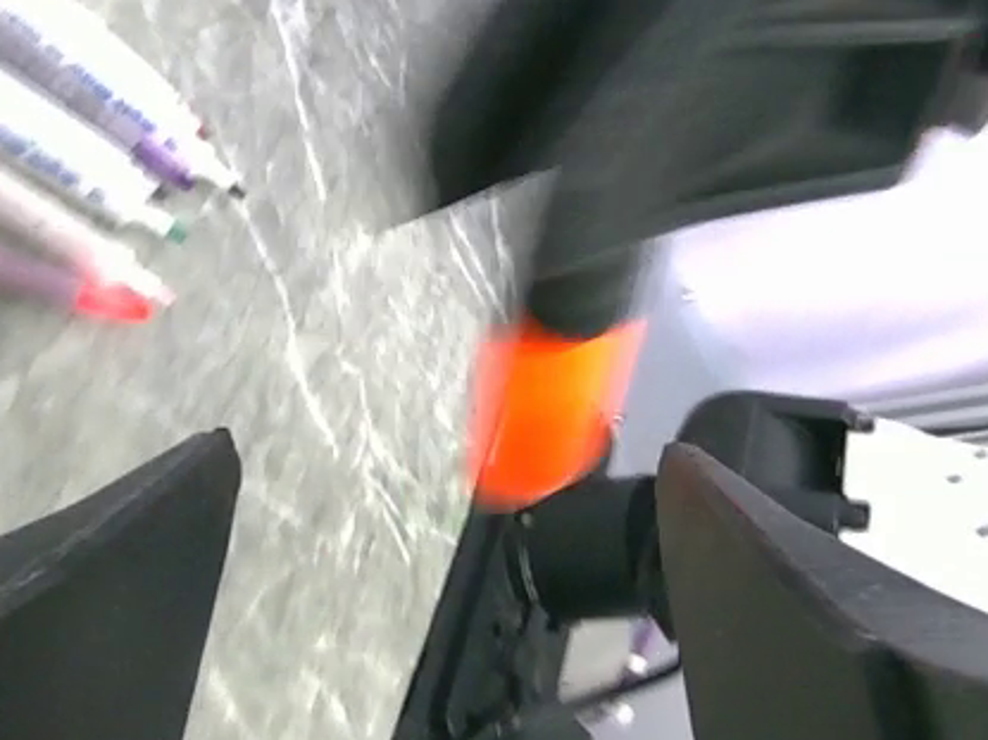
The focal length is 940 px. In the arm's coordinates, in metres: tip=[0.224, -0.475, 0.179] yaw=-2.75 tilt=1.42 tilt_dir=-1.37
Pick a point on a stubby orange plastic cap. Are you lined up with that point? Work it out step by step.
Stubby orange plastic cap: pixel (546, 389)
Spot straight below the gripper: (445, 459)
Gap right in the image ≈ -0.007 m (measured parallel to the ground, though from here the point appears right of the landing spot)
Gap up in the image ≈ 0.004 m
Image right, in the arm's axes = (cos(yaw), sin(yaw)) = (cos(-2.75), sin(-2.75)) = (-0.924, -0.382)
Image up, in the arm's axes = (-sin(yaw), cos(yaw)) = (0.382, -0.924)
Move = gap right × image right + gap up × image up = -0.007 × (-0.924, -0.382) + 0.004 × (0.382, -0.924) = (0.008, -0.001) m
Target = tip + move = (0.224, -0.475) + (0.008, -0.001) = (0.232, -0.476) m
Distance to move = √(0.008² + (-0.001)²) = 0.008 m
Lined up (within 0.02 m)? 0.008 < 0.02, so yes
